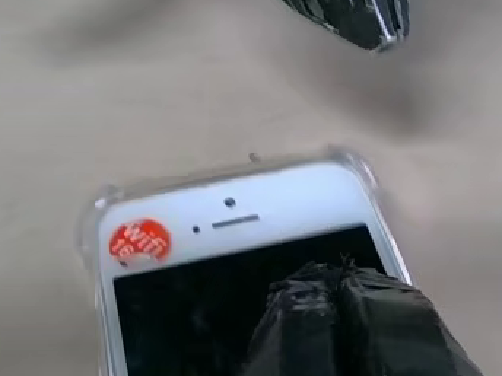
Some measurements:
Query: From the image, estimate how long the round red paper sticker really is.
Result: My estimate is 1.1 cm.
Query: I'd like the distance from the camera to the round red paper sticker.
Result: I'd estimate 11.1 cm.
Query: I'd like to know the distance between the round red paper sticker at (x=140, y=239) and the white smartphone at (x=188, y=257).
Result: Just about 1.0 cm.
